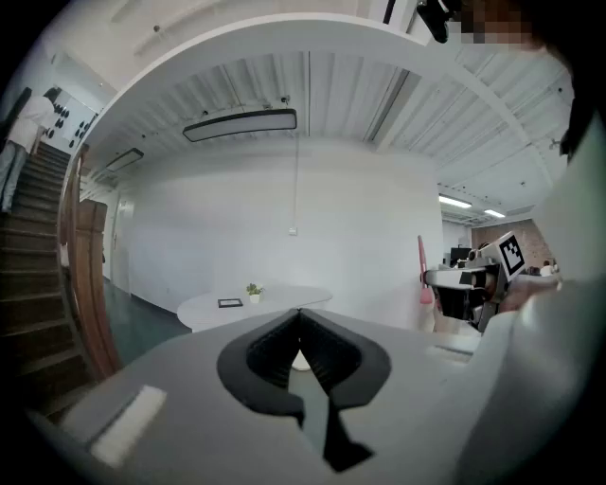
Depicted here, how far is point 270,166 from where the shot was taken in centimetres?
166.8

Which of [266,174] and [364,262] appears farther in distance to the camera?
[266,174]

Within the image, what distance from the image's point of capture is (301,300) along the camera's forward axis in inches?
41.61

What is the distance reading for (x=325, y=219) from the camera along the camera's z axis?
1575 mm

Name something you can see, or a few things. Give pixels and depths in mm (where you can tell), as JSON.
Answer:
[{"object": "long lamp", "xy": [239, 124], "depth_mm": 1076}, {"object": "slatted white ceiling", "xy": [285, 86]}]

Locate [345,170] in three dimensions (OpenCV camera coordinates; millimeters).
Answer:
(557, -860, 1617)

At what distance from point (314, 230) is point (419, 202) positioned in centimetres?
147.5

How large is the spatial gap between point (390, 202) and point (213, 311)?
2.028 metres

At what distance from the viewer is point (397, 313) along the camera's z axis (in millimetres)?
1436

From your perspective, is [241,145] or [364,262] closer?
[364,262]

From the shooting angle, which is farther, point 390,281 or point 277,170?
point 277,170

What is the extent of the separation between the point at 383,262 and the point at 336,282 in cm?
60.3

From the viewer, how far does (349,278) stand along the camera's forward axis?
4.938 feet

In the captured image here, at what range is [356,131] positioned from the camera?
154.2cm

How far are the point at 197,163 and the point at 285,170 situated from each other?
141.5 centimetres

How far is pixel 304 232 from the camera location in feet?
5.159

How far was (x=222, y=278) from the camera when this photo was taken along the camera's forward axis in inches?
61.84

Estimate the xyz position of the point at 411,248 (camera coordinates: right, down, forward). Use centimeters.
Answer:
(136.6, 11.1, 149.2)
